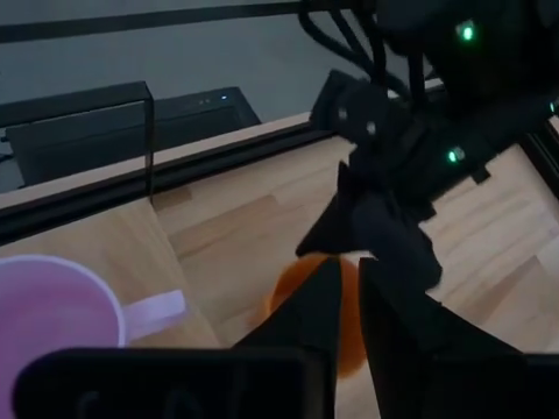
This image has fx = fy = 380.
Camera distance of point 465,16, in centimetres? Around 16.2 cm.
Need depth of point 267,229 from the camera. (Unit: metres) It's about 0.376 m away.
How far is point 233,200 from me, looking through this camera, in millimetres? Roughly 378 mm.
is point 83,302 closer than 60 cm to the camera Yes.
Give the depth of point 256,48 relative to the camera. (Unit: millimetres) About 1781 mm.
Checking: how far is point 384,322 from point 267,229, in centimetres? roughly 30.3 cm
